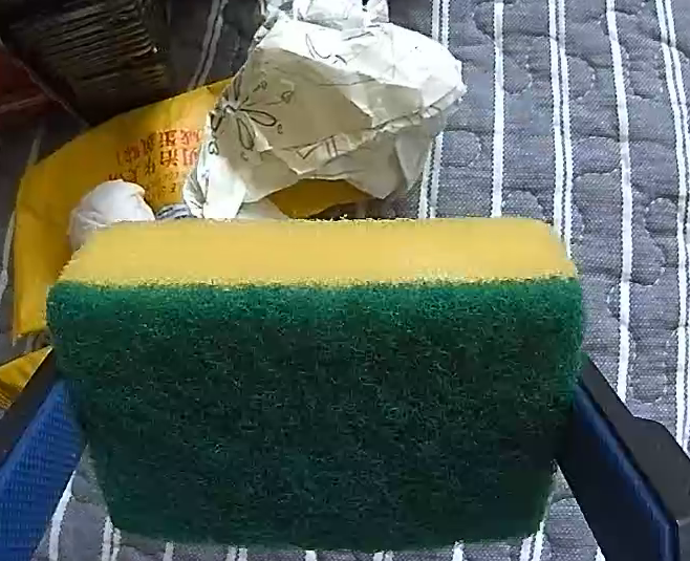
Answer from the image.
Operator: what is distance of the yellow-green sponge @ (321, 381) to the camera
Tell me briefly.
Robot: Looks like 9.9 centimetres.
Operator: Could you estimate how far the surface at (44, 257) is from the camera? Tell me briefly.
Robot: 18.6 centimetres.
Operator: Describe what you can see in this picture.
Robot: A yellow and green scrubbing sponge is held between two blue and black gripper fingers above a grey quilted fabric with white stripes, with crumpled paper and a yellow package with red writing behind it.
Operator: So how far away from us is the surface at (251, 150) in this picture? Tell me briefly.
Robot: Around 16.6 centimetres.
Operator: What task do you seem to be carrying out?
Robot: Gripping and holding an object
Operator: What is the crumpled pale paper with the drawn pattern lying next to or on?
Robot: A yellow bag with red writing
